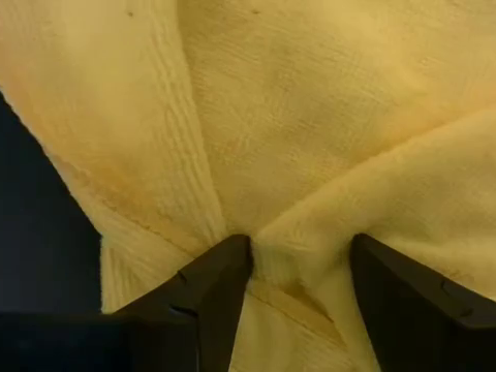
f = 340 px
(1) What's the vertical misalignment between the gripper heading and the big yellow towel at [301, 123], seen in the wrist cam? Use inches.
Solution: up: 1.5
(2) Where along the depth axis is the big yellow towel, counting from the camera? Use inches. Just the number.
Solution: 3.8
